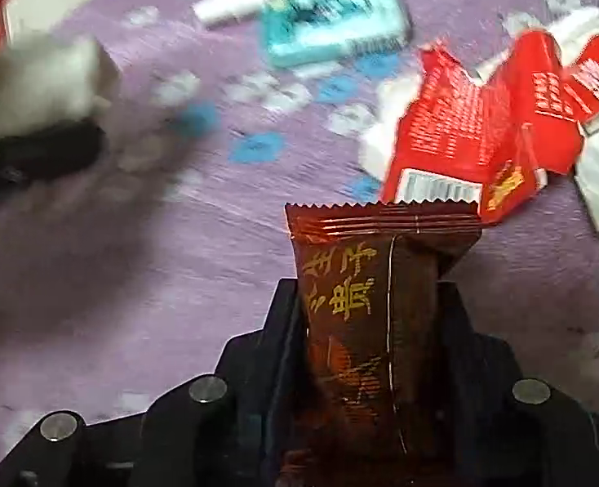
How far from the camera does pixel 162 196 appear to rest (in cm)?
22.0

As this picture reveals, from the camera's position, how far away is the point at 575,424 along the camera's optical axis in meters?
0.066

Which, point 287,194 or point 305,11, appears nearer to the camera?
point 287,194

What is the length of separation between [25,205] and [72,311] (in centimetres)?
8.0

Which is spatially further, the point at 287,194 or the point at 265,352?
the point at 287,194

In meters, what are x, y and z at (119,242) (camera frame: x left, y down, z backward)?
(0.079, 0.001, -0.211)

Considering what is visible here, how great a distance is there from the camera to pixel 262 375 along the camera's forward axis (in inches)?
3.42

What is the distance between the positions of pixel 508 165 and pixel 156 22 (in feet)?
0.847

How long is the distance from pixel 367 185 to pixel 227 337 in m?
0.081

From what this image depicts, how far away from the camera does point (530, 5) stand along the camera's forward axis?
244 mm

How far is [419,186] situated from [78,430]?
0.474 ft

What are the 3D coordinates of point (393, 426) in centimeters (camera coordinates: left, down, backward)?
(-1.8, 3.7, -9.5)

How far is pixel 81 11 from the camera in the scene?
1.139 feet

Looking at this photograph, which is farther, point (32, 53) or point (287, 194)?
point (287, 194)

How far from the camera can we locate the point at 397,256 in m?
0.104

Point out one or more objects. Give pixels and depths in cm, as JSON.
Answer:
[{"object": "package", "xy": [534, 122], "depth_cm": 15.2}, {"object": "dark red snack wrapper", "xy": [371, 320], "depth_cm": 10.0}]

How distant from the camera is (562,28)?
203mm

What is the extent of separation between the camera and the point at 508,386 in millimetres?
79
